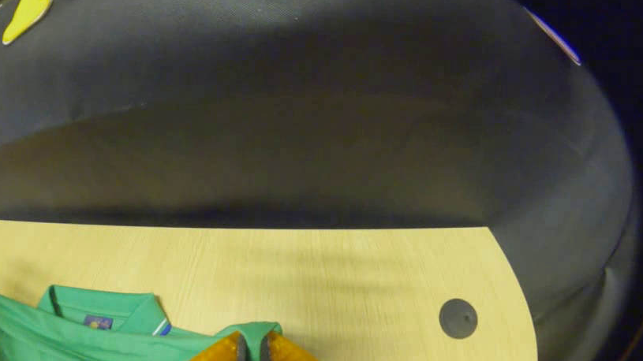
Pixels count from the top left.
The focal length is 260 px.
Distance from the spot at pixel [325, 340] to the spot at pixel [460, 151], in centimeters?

25.8

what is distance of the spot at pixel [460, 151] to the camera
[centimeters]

26.6

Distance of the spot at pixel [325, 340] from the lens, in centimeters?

17.3

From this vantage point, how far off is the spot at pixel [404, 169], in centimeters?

28.1

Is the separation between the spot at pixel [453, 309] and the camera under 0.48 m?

yep

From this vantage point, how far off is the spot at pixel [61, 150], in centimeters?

20.0

